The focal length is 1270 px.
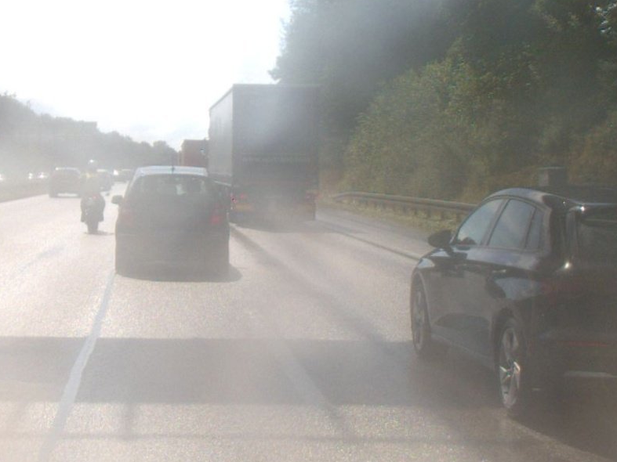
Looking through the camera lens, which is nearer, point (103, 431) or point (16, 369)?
point (103, 431)

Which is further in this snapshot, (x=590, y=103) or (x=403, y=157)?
(x=403, y=157)

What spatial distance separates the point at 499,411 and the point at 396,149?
50.0 metres

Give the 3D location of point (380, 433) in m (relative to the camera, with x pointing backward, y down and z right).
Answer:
(-7.69, 1.15, 0.42)

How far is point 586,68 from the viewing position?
146 ft

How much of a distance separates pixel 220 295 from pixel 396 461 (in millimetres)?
8823

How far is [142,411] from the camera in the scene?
816 centimetres

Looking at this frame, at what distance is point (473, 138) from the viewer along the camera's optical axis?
5002cm

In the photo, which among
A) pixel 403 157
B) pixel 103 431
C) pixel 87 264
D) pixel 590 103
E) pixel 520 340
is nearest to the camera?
pixel 103 431

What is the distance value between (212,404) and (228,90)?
2851 centimetres

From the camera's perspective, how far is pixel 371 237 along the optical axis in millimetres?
30966

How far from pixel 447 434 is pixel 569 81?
127 ft

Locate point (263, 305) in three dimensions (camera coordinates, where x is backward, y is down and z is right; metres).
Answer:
(-14.59, 0.81, -0.53)

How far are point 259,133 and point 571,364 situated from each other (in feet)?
97.1

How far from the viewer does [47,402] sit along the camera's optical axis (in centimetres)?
837

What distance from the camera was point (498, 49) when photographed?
49.8 m

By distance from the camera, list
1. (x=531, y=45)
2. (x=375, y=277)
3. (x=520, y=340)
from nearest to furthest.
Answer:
(x=520, y=340), (x=375, y=277), (x=531, y=45)

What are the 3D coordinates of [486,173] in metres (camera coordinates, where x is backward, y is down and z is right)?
(-47.07, -2.03, 6.48)

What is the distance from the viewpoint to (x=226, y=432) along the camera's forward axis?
294 inches

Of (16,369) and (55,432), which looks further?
(16,369)

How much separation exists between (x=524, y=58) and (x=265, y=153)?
54.6 feet

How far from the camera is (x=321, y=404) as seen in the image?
854 cm

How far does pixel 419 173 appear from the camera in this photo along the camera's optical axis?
54.0 meters
